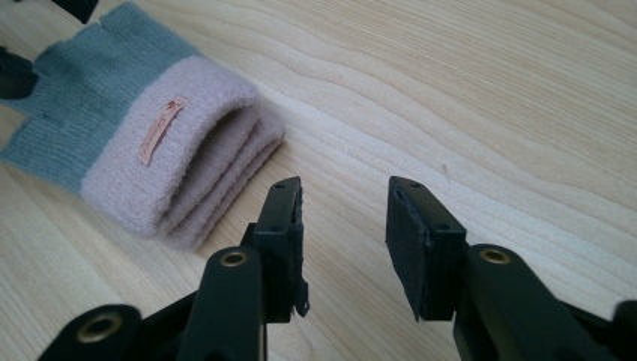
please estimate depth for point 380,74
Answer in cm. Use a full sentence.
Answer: The range from the camera to point 380,74 is 18.0 centimetres.
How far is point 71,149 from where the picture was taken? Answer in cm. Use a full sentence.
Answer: The distance from the camera to point 71,149 is 16.8 centimetres.
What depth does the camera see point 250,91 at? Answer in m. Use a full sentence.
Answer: Seen from the camera, point 250,91 lies at a depth of 0.143 metres.
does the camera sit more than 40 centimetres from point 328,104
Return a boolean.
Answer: false
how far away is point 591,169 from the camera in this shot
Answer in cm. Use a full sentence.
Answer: The camera sees point 591,169 at a depth of 14.7 centimetres.
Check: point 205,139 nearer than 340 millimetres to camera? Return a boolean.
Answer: true
